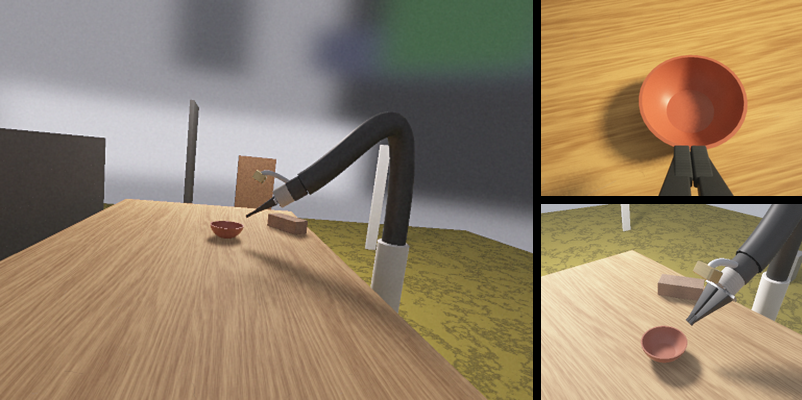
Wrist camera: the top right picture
1. What's the front-to-back distance from point <653, 125> to point <736, 50>, relative to the camera? Give it in metres. A rough figure will do. Reply in plain English.
Point <736, 50> sits 0.07 m further back.
2. Could you estimate how far point <610, 42> is from the camera? Give it in metres. A rough figure will do. Reply in plain English.
It's about 0.24 m away.
3. How much more distant from the viewpoint is point <745, 15> than point <627, 190>? Give it in metres. A rough figure will do. Reply in plain English.
It's 0.10 m farther away.
4. Range to the bowl @ <693, 101>? Give it in metres. A rough figure will do. Reply in plain English.
Around 0.18 m.
5. Along the viewing direction, how far away is point <622, 172>? Give it in metres. A rough figure will do. Reply in plain English.
It's 0.16 m away.
6. how about point <789, 192>, is it farther than 0.059 m from the camera
Answer yes or no.
yes
